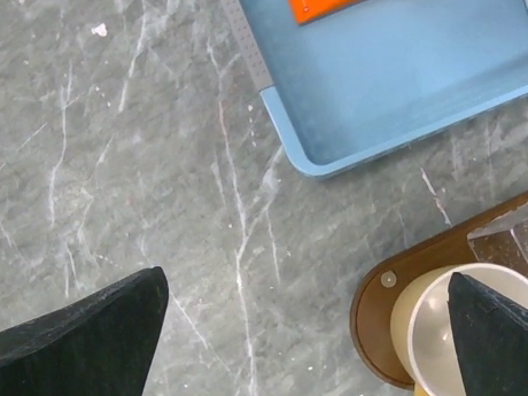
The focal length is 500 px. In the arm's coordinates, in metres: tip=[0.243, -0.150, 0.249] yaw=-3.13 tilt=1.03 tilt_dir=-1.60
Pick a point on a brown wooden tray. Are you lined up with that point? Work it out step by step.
Brown wooden tray: pixel (443, 250)
Going straight down, the gripper lands at: (296, 292)
Offset right in the image ≈ 0.107 m
Offset up in the image ≈ 0.032 m
Image right, in the arm's axes = (cos(yaw), sin(yaw)) = (cos(-3.13), sin(-3.13)) = (-1.000, -0.012)
Image up, in the arm's axes = (-sin(yaw), cos(yaw)) = (0.012, -1.000)
Move = offset right × image right + offset up × image up = 0.107 × (-1.000, -0.012) + 0.032 × (0.012, -1.000) = (-0.107, -0.033) m
Goal = tip + move = (0.243, -0.150) + (-0.107, -0.033) = (0.136, -0.183) m
Distance to move = √((-0.107)² + (-0.033)²) = 0.112 m
Lined up (within 0.02 m)? 0.112 ≥ 0.02, so no
